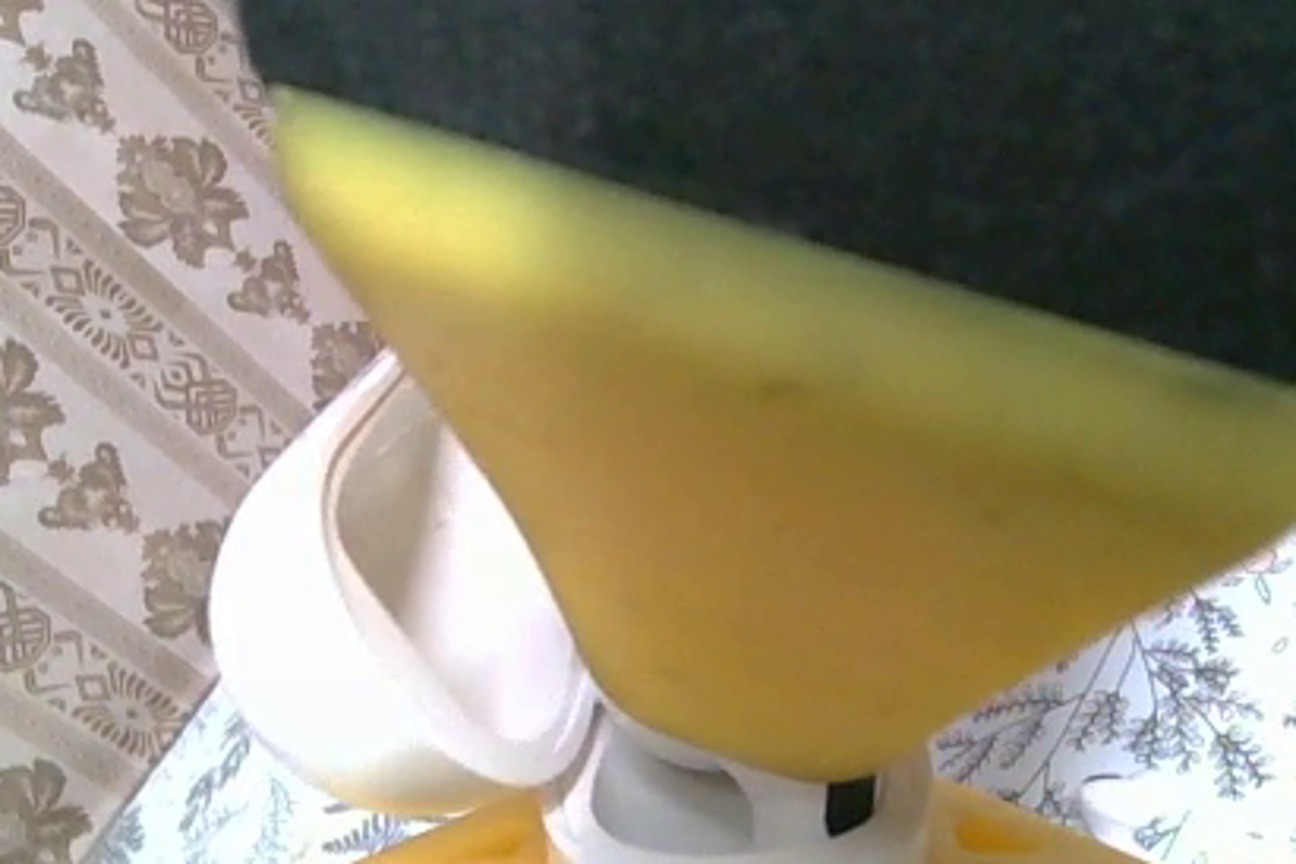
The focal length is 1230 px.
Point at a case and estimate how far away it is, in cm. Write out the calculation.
Pixel: (373, 635)
Edges: (268, 467), (509, 795)
Size in the image = √((509 − 268)² + (795 − 467)²) = 407 px
True size ≈ 2.0 cm
Distance from the camera = focal length × true size ÷ size in the image = 1230 × 2.0 ÷ 407 = 6.0 cm
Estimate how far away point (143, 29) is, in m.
0.61
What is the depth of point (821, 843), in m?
0.06
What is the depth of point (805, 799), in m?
0.06
